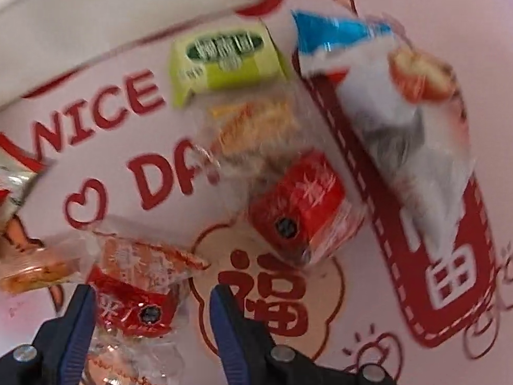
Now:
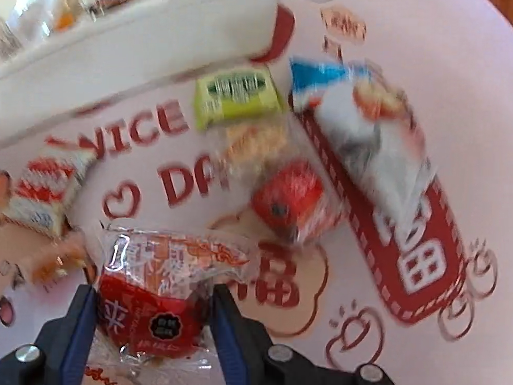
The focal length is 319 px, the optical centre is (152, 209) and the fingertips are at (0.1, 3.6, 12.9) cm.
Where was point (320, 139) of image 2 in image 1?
[336, 117]
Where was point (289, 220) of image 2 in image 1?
[300, 238]
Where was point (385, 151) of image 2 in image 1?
[428, 146]
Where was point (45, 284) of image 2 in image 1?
[11, 304]
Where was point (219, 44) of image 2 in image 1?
out of view
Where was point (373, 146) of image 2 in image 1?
[411, 136]
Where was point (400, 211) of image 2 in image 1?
[442, 224]
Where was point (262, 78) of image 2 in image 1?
[257, 36]
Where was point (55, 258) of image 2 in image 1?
[24, 268]
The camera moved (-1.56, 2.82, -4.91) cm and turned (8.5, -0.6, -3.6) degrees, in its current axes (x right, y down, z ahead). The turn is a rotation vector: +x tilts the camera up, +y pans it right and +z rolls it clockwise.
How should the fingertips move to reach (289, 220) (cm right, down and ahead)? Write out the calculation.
In image 1: (300, 238)
Lens distortion: large, but it has little effect on this depth
Without the rotation = (300, 238) rotated by (-8.5, 0.6, 3.6) degrees = (304, 297)
Disparity in y = 297 − 220 = 77 px
Pixels from centre = 297 − 209 = 88 px
Depth = (focal length × move down − pixels from centre × move ahead) / disparity = (319 × 2.82 − 88 × (-4.91)) / 77 = (899.58 − (-432.08)) / 77 = 1331.66 / 77 = 17.3 cm
Right of the camera ≈ 7.9 cm
Down from the camera ≈ 0.6 cm
From the fingertips = (right, down, depth) − fingertips = (7.9, 0.6, 17.3) − (0.1, 3.6, 12.9) = (7.8, -3.0, 4.4) cm
Between the fingers? no
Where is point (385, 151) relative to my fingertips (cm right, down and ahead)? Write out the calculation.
In image 1: (428, 146)
Lens distortion: large, but it has little effect on this depth
Without the rotation = (428, 146) rotated by (-8.5, 0.6, 3.6) degrees = (432, 211)
Disparity in y = 211 − 151 = 60 px
Pixels from centre = 211 − 209 = 2 px
Depth = (focal length × move down − pixels from centre × move ahead) / disparity = (319 × 2.82 − 2 × (-4.91)) / 60 = (899.58 − (-9.82)) / 60 = 909.4 / 60 = 15.2 cm
Right of the camera ≈ 14.1 cm
Down from the camera ≈ -3.5 cm
From the fingertips = (right, down, depth) − fingertips = (14.1, -3.5, 15.2) − (0.1, 3.6, 12.9) = (14.0, -7.1, 2.3) cm
Between the fingers? no
